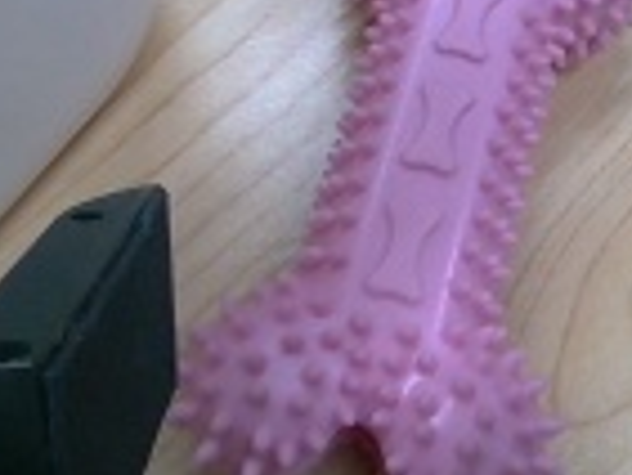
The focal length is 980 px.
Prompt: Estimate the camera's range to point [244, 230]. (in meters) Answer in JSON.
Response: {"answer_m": 0.176}

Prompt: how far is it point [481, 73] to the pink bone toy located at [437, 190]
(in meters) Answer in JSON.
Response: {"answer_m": 0.022}

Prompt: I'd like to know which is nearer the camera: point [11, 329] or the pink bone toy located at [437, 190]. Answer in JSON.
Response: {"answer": "point [11, 329]"}

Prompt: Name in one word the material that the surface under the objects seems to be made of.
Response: Wood

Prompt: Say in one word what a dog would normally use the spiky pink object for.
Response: Chewing

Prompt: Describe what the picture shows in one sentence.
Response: A pink, bone-shaped toy covered in small spikes lies on a light wood-grain surface, with a black gripper finger at the left and a smooth grey object in the upper-left corner.

